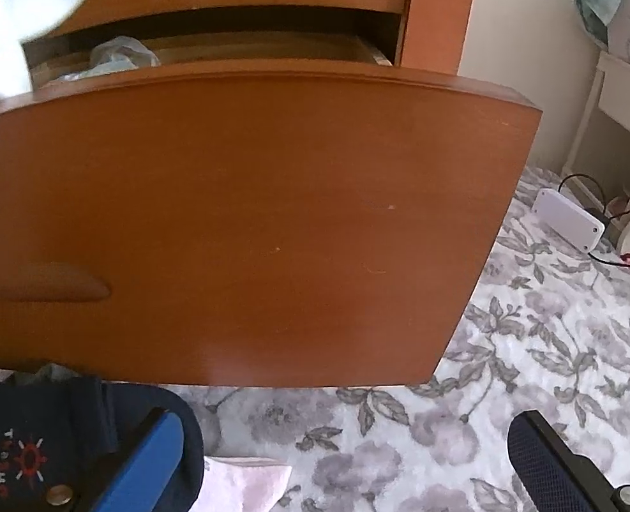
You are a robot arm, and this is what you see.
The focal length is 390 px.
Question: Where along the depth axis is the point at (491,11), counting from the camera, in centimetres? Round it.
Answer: Estimated at 52 centimetres.

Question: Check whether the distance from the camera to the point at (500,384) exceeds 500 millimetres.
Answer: No.

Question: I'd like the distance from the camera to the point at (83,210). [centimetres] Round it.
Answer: The point at (83,210) sits about 11 centimetres away.

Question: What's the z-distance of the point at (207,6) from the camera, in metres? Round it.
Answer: I'd estimate 0.24 metres.

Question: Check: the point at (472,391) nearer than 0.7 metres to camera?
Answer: Yes.

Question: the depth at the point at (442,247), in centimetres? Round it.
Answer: About 13 centimetres from the camera.

